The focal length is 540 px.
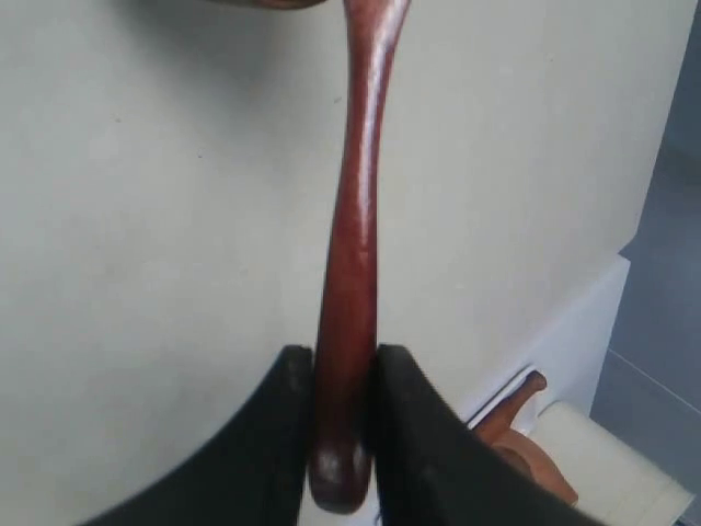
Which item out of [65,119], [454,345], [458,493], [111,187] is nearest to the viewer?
[458,493]

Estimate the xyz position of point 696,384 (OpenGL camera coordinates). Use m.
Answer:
(0.768, -0.316, -1.206)

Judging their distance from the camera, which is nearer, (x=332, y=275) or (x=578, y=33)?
(x=332, y=275)

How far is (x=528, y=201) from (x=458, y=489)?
42.2 cm

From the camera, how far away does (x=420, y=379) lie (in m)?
0.099

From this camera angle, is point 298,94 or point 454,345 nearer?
point 298,94

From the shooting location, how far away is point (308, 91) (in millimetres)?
258

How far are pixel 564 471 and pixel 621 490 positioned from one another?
0.068 metres

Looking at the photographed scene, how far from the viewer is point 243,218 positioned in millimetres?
270

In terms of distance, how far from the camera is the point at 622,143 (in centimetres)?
52.7

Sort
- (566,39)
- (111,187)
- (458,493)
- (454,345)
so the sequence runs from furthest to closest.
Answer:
(454,345) → (566,39) → (111,187) → (458,493)

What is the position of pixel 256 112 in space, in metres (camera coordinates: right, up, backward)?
(-0.042, 0.058, -0.245)

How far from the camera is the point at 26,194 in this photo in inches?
7.84

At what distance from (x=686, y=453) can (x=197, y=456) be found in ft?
5.397

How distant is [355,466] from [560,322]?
0.612 metres

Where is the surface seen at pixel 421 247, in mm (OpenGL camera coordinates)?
(52, -4, -388)

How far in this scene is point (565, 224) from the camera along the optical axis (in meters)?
0.536

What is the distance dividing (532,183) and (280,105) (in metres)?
0.271

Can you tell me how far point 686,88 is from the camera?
0.825 m

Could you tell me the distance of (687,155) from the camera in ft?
2.950

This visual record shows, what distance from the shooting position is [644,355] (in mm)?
1288

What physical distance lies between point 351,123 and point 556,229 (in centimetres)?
46.0

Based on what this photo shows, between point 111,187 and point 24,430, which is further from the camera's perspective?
point 24,430
